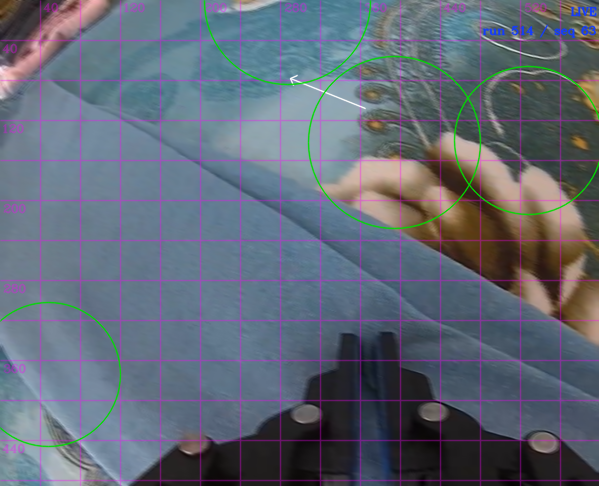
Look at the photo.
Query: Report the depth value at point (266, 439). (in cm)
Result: 6.9
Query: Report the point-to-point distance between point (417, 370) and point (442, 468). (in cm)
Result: 5.4
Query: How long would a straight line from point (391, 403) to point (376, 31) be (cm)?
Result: 25.8
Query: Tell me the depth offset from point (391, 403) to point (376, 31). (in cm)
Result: 15.6
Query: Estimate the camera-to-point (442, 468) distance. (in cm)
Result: 5.6
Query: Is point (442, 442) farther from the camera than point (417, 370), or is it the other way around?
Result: point (417, 370)
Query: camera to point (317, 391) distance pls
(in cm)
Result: 8.8
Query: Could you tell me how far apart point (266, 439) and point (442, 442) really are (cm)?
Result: 3.7
